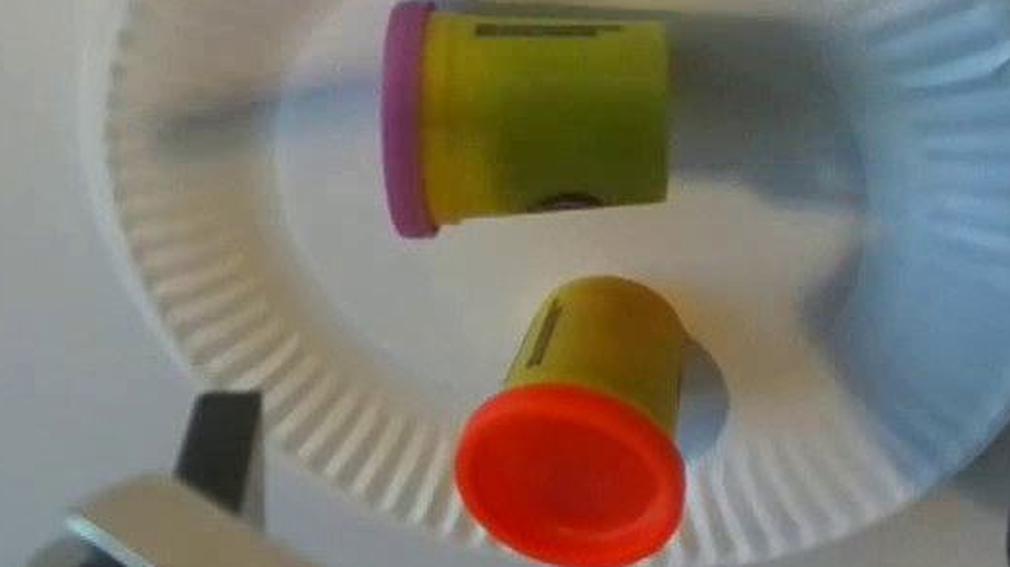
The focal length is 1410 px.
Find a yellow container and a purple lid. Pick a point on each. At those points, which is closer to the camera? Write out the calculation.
Yellow container: pixel (574, 483), depth ≈ 30.7 cm
Purple lid: pixel (403, 41), depth ≈ 27.3 cm
Depths: 27.3 < 30.7
Closer to the camera: purple lid
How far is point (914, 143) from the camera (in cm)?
28.6
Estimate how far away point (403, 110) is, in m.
0.270
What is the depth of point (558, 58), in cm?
27.2
